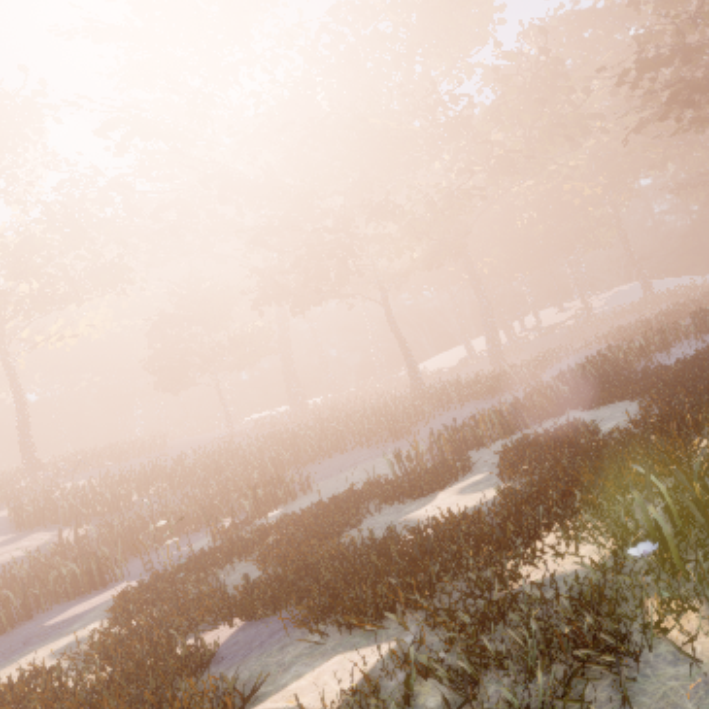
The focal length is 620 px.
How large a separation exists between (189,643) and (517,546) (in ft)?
18.3

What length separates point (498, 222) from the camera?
6751cm

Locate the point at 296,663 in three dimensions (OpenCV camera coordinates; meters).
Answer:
(-0.63, 3.77, 8.21)

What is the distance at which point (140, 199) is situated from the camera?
51.5 metres

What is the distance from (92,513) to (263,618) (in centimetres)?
2532

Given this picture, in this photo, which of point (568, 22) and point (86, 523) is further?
point (568, 22)

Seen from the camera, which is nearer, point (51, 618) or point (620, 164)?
point (51, 618)

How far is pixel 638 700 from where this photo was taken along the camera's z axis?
4.37 meters

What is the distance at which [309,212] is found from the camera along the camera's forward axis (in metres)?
41.6

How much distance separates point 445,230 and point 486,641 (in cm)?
4291

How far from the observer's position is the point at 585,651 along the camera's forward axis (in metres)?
4.96

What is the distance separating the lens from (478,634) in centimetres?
657

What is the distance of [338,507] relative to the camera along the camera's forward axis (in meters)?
16.4

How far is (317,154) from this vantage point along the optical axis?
163 feet

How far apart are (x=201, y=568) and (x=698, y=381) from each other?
12.9 metres

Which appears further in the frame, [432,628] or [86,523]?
[86,523]

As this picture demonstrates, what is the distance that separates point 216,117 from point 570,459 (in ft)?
171

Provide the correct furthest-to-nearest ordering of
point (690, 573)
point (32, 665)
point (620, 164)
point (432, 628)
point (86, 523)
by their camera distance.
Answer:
point (620, 164) → point (86, 523) → point (32, 665) → point (432, 628) → point (690, 573)

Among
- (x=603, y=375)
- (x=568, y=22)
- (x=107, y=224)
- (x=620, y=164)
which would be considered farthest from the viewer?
(x=620, y=164)

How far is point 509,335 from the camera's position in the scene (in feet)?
249

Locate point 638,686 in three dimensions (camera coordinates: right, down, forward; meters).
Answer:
(2.13, 2.46, 4.52)

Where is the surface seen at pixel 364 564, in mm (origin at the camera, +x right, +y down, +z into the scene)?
(249, 3304, 10296)

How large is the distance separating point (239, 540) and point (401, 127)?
109 ft
